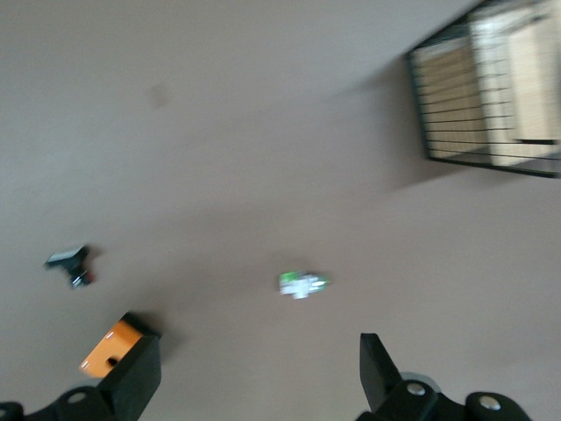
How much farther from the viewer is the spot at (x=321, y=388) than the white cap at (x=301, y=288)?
~8.1 centimetres.
